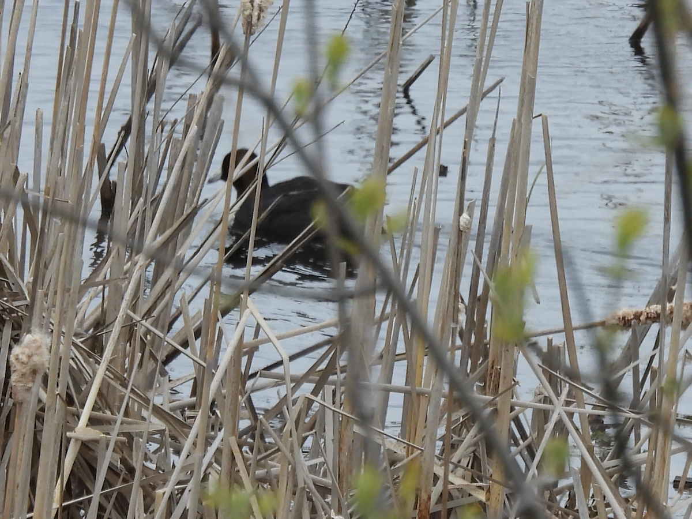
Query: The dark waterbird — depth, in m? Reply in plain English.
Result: The camera depth at the dark waterbird is 3.28 meters.
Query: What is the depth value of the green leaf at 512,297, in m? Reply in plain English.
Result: From where the picture was taken, the green leaf at 512,297 is about 0.82 meters away.
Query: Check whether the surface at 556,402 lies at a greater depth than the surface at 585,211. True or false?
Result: False
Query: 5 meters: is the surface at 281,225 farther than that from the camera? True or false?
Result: False
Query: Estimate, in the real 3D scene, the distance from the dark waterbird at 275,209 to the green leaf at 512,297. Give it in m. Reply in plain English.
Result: Measured in 3D, the distance from the dark waterbird at 275,209 to the green leaf at 512,297 is 2.47 meters.
